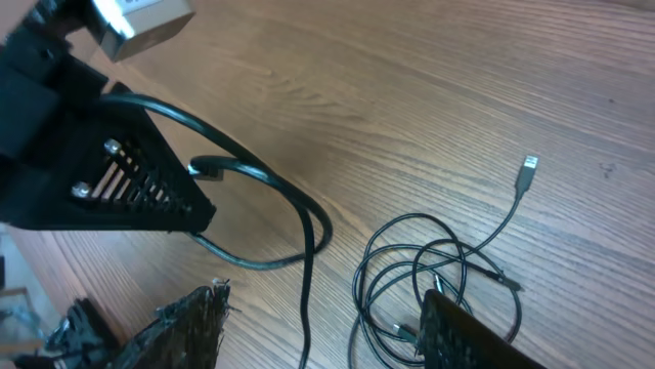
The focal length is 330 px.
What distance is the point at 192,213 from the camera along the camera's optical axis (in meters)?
0.173

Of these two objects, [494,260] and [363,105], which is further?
[363,105]

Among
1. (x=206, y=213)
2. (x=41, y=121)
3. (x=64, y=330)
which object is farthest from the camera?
(x=64, y=330)

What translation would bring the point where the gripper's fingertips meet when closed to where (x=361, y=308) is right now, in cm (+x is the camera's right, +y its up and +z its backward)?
(4.5, -11.5, -30.2)

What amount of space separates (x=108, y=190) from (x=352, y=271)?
12.44 inches

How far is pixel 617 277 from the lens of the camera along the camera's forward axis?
32.1 centimetres

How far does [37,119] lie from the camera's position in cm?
11.6

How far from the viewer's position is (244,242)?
18.88 inches

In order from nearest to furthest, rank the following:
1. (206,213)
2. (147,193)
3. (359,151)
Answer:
(147,193)
(206,213)
(359,151)

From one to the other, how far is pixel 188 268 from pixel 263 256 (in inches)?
5.13

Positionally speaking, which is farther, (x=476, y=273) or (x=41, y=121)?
(x=476, y=273)

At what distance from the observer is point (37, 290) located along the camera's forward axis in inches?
24.03

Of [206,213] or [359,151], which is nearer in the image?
[206,213]

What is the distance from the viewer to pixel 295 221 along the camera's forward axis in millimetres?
459

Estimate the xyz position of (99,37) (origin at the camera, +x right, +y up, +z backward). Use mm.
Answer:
(-111, 72, -162)

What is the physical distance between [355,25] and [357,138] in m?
0.188

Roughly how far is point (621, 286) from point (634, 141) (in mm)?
150

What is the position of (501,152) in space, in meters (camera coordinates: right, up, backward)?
(0.208, 0.036, -0.387)

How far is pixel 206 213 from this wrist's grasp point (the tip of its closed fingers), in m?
0.109

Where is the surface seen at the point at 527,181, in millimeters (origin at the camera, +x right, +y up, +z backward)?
(226, 1, -368)

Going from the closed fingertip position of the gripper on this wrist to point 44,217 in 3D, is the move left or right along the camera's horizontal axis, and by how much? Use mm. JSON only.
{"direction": "left", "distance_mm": 105}

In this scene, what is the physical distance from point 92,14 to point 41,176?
0.265ft

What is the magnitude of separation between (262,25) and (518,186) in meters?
0.477

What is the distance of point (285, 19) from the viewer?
0.564m

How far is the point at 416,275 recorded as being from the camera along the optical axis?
1.269ft

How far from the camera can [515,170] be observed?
377mm

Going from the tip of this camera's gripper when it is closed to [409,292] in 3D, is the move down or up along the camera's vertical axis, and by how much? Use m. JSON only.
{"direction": "down", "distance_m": 0.092}
